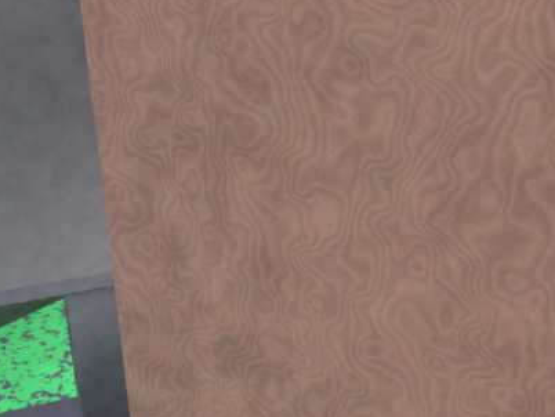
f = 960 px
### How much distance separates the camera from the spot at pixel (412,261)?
29.9cm from the camera.

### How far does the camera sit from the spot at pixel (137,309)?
I'd estimate 36.4cm.

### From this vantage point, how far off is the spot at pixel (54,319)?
Maybe 94.8cm.

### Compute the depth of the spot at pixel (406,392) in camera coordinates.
Looks like 31.6cm.

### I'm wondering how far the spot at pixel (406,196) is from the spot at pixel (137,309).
Close to 12.4cm.

